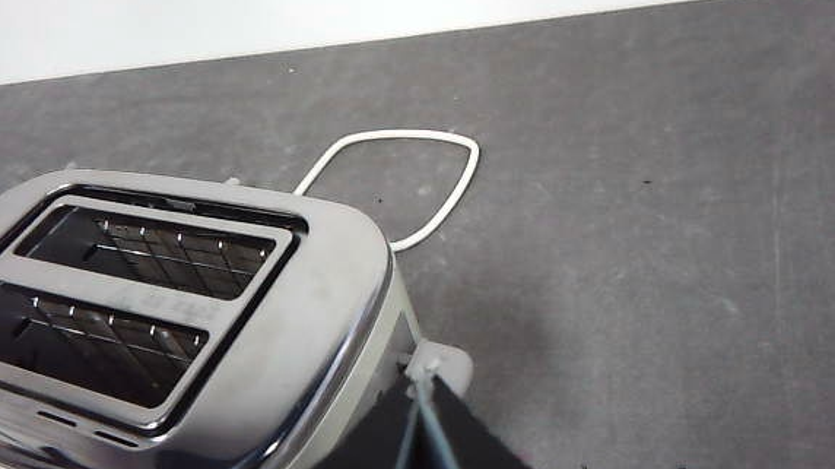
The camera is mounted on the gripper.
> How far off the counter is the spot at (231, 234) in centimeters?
Relative to the counter, the height of the spot at (231, 234) is 18.0 centimetres.
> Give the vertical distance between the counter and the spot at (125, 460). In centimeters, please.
Measured up from the counter, the spot at (125, 460) is at 18.0 centimetres.
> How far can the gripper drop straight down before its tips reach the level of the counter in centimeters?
To bring its tips level with the counter, the hand must descend 26.0 centimetres.
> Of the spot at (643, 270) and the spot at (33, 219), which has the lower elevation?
The one that's lower is the spot at (643, 270).
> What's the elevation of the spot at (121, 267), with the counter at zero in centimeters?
The spot at (121, 267) is 13.8 centimetres above the counter.
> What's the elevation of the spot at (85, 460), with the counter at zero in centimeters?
The spot at (85, 460) is 17.9 centimetres above the counter.
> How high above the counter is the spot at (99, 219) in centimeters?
The spot at (99, 219) is 17.1 centimetres above the counter.
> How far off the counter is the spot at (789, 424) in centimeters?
Measured up from the counter, the spot at (789, 424) is at 0.0 centimetres.
